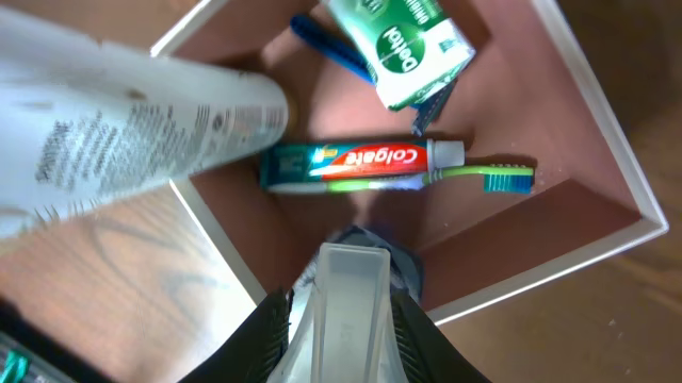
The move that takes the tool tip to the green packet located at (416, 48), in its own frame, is 1.8 inches to the right, 2.5 inches up and 5.8 inches forward.
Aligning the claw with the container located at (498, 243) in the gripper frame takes 3.9 inches to the right and 1.9 inches down.
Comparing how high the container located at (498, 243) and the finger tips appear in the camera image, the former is higher.
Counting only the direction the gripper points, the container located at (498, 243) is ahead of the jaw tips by 4.3 inches.
